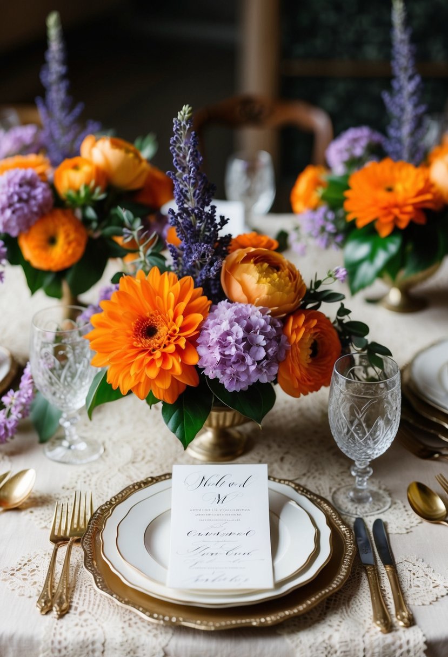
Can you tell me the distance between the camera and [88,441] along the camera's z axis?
42.3 inches

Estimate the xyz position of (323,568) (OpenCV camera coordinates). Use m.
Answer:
(0.11, 0.27, 0.81)

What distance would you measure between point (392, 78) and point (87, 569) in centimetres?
309

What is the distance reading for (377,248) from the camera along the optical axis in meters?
1.32

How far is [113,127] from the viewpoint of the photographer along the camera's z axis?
17.1 feet

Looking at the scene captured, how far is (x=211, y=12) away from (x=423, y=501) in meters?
8.47

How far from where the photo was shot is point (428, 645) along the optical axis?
750 mm

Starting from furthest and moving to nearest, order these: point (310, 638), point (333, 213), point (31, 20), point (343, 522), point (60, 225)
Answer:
point (31, 20)
point (333, 213)
point (60, 225)
point (343, 522)
point (310, 638)

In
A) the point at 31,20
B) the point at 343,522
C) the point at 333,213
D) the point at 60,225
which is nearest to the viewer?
the point at 343,522

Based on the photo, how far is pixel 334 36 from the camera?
3.31 metres

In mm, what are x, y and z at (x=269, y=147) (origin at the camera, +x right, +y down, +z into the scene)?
(225, -887, 3496)

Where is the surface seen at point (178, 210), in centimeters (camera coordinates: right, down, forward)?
(-6, -15, 92)

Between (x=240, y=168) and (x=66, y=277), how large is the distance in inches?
27.7

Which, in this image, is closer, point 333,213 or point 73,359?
point 73,359

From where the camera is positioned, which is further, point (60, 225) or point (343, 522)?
point (60, 225)

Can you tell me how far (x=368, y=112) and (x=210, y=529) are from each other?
2.97 m

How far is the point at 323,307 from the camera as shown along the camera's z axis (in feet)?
4.74

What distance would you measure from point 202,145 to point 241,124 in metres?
0.18

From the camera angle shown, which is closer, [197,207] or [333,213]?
[197,207]

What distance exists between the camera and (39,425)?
1.08 meters

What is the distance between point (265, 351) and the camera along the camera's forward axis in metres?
0.85

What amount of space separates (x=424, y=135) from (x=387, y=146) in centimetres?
24

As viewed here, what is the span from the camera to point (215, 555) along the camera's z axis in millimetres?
796
